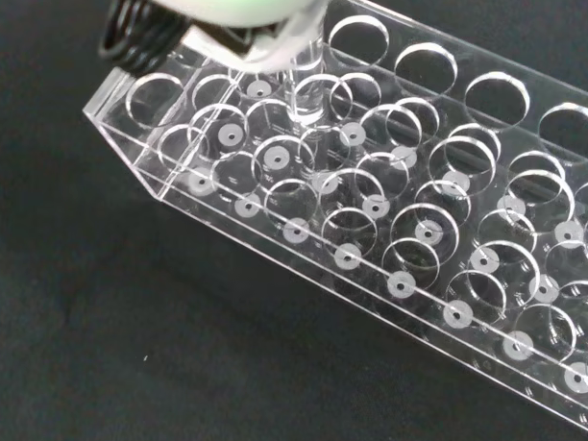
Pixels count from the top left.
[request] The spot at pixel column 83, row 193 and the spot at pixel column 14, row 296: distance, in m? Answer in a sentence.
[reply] The spot at pixel column 14, row 296 lies at a distance from the spot at pixel column 83, row 193 of about 0.051 m.
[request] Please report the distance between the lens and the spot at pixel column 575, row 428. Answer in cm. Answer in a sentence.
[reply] In this image, the depth of the spot at pixel column 575, row 428 is roughly 21.5 cm.
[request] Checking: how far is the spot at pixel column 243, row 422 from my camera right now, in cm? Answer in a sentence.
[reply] The depth of the spot at pixel column 243, row 422 is 22.4 cm.
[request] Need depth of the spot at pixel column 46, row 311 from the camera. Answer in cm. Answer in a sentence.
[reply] The spot at pixel column 46, row 311 appears at a camera distance of 24.2 cm.
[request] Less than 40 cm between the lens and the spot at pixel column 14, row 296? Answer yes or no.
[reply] Yes
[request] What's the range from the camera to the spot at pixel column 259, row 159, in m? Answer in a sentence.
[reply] From the viewpoint of this photo, the spot at pixel column 259, row 159 is 0.255 m away.
